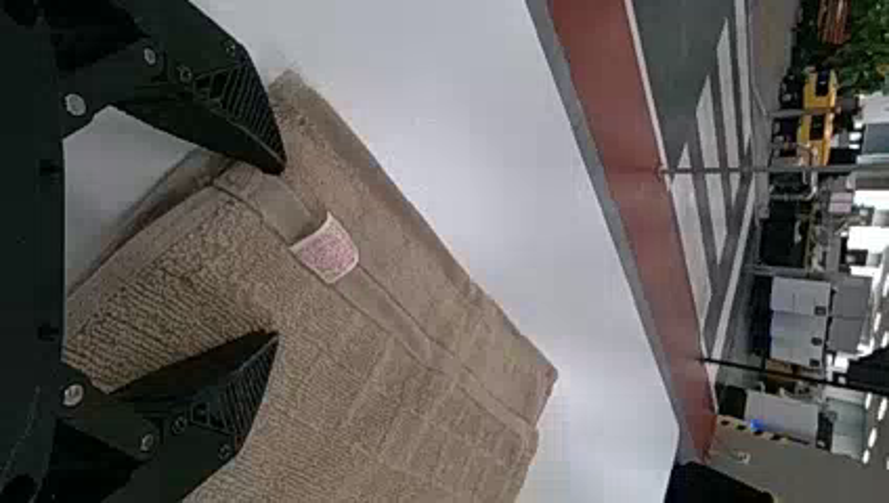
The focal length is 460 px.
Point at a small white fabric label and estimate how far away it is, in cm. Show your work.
Pixel: (326, 250)
Edges: (311, 267), (347, 235)
Apparent size = √((347 − 311)² + (267 − 235)²) = 48 px
Real size ≈ 2.3 cm
Depth = focal length × real size / apparent size = 460 × 2.3 / 48 = 22.0 cm
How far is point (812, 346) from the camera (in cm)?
725.2
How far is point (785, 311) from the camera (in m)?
7.310
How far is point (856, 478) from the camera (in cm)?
478.7
